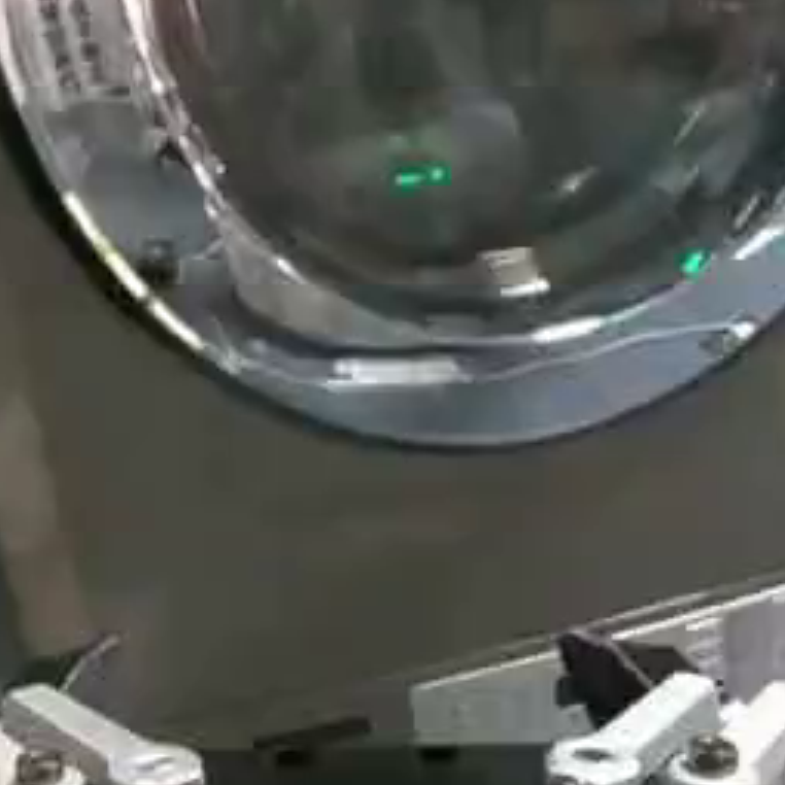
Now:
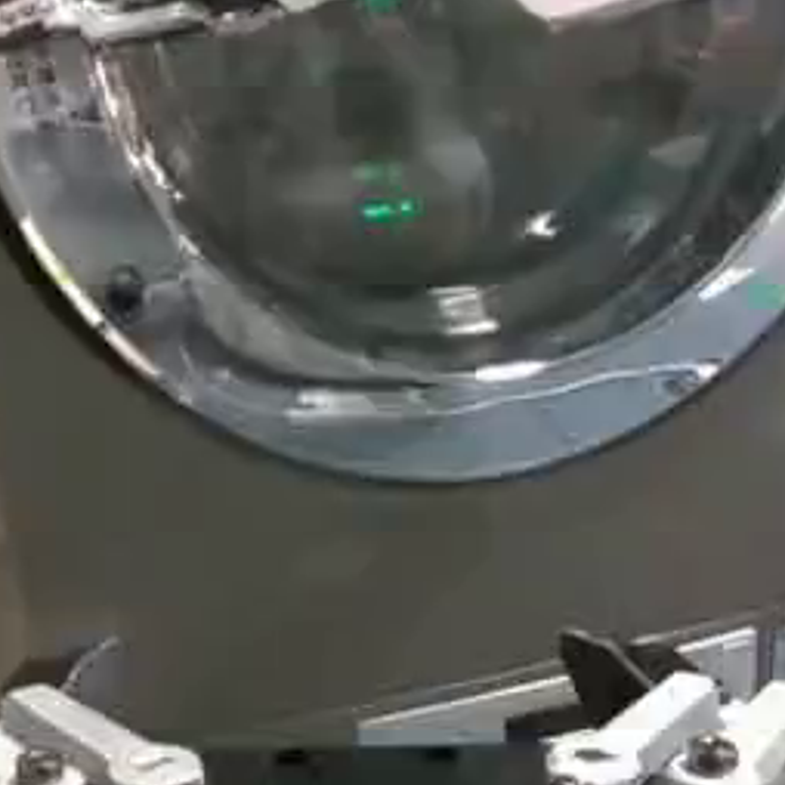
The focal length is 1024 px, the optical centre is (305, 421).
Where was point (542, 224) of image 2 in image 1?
[575, 184]
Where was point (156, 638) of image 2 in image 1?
[207, 611]
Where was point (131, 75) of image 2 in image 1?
[168, 50]
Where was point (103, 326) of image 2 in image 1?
[148, 299]
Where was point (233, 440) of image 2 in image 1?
[279, 412]
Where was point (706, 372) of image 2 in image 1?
[743, 330]
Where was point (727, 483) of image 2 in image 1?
[771, 439]
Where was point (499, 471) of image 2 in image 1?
[544, 434]
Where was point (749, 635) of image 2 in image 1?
out of view
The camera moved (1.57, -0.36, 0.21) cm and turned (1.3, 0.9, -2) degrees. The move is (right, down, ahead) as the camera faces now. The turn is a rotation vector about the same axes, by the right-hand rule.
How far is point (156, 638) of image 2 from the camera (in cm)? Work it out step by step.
Match in image 1: (207, 611)
Lens distortion: small
Without the rotation = (207, 611) rotated by (-1.3, -0.9, 2) degrees = (183, 632)
Parallax in x = 183 − 156 = 27 px
Pixels from centre = 183 − 305 = -122 px
Depth = (focal length × move right − pixels from centre × move ahead) ÷ parallax = (1024 × 1.57 − (-122) × 0.21) ÷ 27 = (1607.68 − (-25.62)) ÷ 27 = 1633.3 ÷ 27 = 60.5 cm
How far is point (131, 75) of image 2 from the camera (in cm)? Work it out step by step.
Match in image 1: (168, 50)
Lens distortion: small
Without the rotation = (168, 50) rotated by (-1.3, -0.9, 2) degrees = (165, 71)
Parallax in x = 165 − 131 = 34 px
Pixels from centre = 165 − 305 = -140 px
Depth = (focal length × move right − pixels from centre × move ahead) ÷ parallax = (1024 × 1.57 − (-140) × 0.21) ÷ 34 = (1607.68 − (-29.4)) ÷ 34 = 1637.08 ÷ 34 = 48.1 cm
